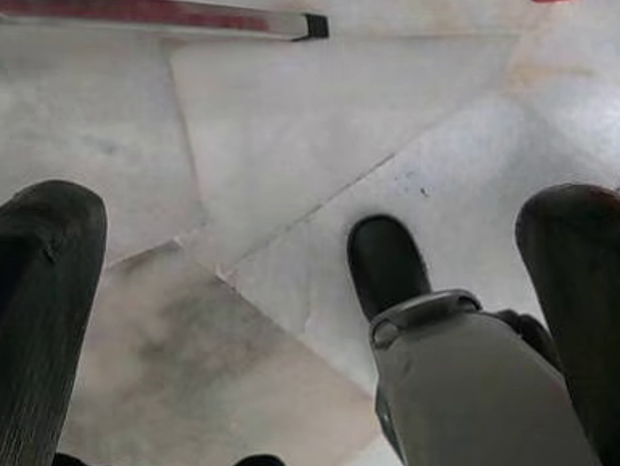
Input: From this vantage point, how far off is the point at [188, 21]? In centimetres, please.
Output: around 46.4 cm
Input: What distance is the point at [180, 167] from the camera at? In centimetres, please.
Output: around 64.7 cm
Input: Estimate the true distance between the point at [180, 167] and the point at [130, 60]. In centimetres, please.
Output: around 11.8 cm
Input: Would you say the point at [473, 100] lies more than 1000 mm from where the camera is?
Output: nope
